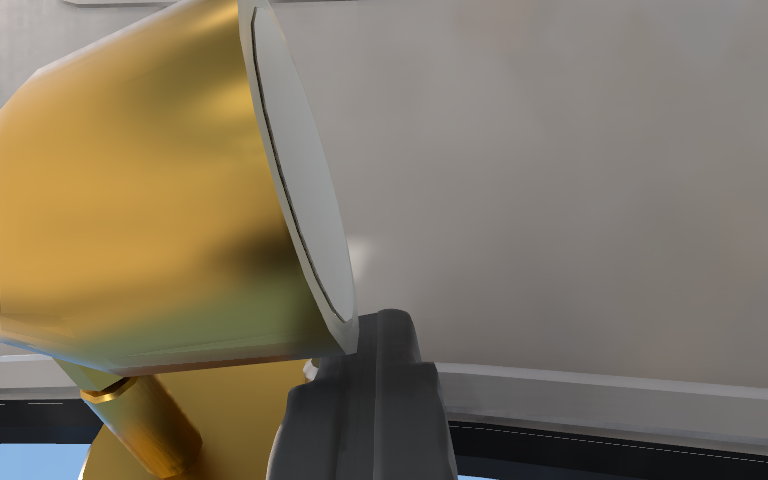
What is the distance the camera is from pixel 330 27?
37.9 centimetres

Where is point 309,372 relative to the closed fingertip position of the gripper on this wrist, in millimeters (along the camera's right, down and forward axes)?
(-16, 2, -9)

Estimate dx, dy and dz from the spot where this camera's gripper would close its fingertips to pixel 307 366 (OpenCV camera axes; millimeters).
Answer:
(-16, 1, -9)

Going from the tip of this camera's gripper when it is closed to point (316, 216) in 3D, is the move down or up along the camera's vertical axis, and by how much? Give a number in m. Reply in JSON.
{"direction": "up", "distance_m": 0.034}

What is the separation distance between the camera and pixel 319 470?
0.111 m

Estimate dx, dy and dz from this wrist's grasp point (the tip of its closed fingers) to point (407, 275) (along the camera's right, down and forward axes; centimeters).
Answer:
(1.0, -1.8, 5.4)

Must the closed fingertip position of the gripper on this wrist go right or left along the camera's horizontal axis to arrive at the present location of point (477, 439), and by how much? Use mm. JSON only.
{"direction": "right", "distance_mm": 26}

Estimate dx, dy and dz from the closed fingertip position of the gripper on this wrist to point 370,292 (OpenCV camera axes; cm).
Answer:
(-0.2, -1.3, 5.3)

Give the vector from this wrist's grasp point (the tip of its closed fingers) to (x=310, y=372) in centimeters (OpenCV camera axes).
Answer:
(-1.6, 0.2, -1.0)

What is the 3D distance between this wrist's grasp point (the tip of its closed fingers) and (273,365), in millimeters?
37

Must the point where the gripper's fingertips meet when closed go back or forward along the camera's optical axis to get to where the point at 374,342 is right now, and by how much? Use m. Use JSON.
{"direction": "back", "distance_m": 0.023}

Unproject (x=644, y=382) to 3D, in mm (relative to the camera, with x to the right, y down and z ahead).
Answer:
(67, 36, 187)

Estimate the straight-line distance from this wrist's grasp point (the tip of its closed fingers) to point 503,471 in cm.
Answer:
4.5

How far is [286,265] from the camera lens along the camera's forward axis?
10.6cm

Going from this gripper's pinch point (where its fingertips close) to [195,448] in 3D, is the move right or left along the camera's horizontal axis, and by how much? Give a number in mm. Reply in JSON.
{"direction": "left", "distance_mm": 46}

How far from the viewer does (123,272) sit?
109mm

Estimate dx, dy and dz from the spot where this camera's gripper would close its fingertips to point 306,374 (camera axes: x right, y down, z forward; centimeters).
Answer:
(-1.7, 0.3, -0.9)
